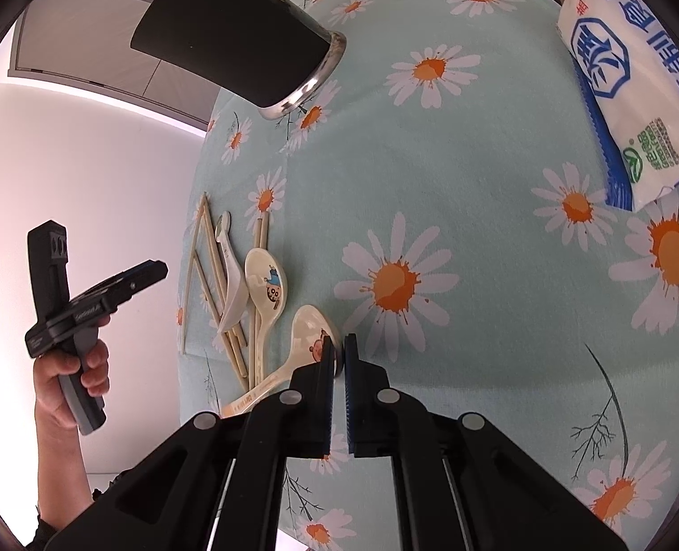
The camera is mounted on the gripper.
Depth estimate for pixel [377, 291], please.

13.0 cm

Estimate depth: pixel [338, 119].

16.7 cm

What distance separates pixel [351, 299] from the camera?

14.0 cm

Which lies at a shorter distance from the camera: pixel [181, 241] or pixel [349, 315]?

pixel [349, 315]

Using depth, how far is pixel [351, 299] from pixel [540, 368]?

9.5 cm

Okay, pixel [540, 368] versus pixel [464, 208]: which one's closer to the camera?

pixel [540, 368]

